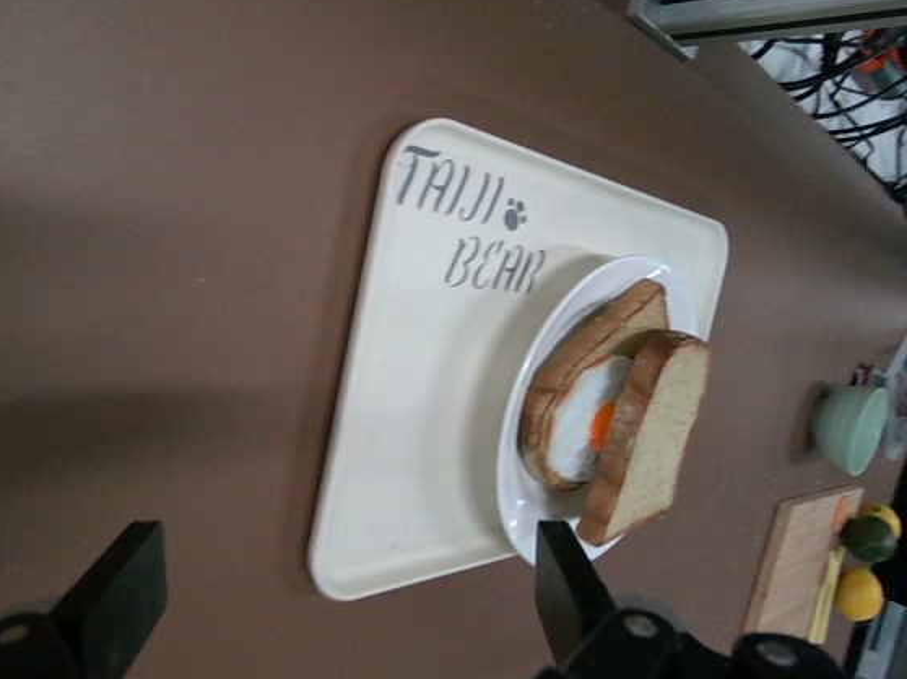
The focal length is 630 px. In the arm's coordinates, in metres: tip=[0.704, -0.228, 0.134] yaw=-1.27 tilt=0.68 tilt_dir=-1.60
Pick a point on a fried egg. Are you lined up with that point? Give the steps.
Fried egg: pixel (582, 411)
Where the gripper would land, going straight down: (173, 372)
Error right in the picture ≈ 0.246 m
Error up in the picture ≈ -0.085 m
Picture right, in the arm's axes = (cos(yaw), sin(yaw)) = (cos(-1.27), sin(-1.27)) = (0.296, -0.955)
Picture up, in the arm's axes = (-sin(yaw), cos(yaw)) = (0.955, 0.296)
Move = error right * picture right + error up * picture up = 0.246 * (0.296, -0.955) + (-0.085) * (0.955, 0.296) = (-0.008, -0.260) m
New position = tip + move = (0.704, -0.228) + (-0.008, -0.260) = (0.696, -0.488) m
Distance to move = sqrt((-0.008)^2 + (-0.260)^2) = 0.260 m
Lined up (within 0.02 m)? 0.260 >= 0.02, so no
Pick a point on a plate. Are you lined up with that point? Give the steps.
Plate: pixel (597, 288)
Where the gripper would land, going straight down: (173, 372)
Error right in the picture ≈ 0.270 m
Error up in the picture ≈ -0.008 m, ignoring height (the point only appears above the landing spot because of the viewpoint)
Picture right, in the arm's axes = (cos(yaw), sin(yaw)) = (cos(-1.27), sin(-1.27)) = (0.296, -0.955)
Picture up, in the arm's axes = (-sin(yaw), cos(yaw)) = (0.955, 0.296)
Move = error right * picture right + error up * picture up = 0.270 * (0.296, -0.955) + (-0.008) * (0.955, 0.296) = (0.072, -0.260) m
New position = tip + move = (0.704, -0.228) + (0.072, -0.260) = (0.776, -0.488) m
Distance to move = sqrt(0.072^2 + (-0.260)^2) = 0.270 m
Lined up (within 0.02 m)? 0.270 >= 0.02, so no
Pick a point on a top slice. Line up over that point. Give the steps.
Top slice: pixel (650, 437)
Where the gripper would land, going straight down: (173, 372)
Error right in the picture ≈ 0.281 m
Error up in the picture ≈ -0.104 m
Picture right, in the arm's axes = (cos(yaw), sin(yaw)) = (cos(-1.27), sin(-1.27)) = (0.296, -0.955)
Picture up, in the arm's axes = (-sin(yaw), cos(yaw)) = (0.955, 0.296)
Move = error right * picture right + error up * picture up = 0.281 * (0.296, -0.955) + (-0.104) * (0.955, 0.296) = (-0.016, -0.299) m
New position = tip + move = (0.704, -0.228) + (-0.016, -0.299) = (0.688, -0.527) m
Distance to move = sqrt((-0.016)^2 + (-0.299)^2) = 0.299 m
Already lined up (within 0.02 m)? 0.299 >= 0.02, so no
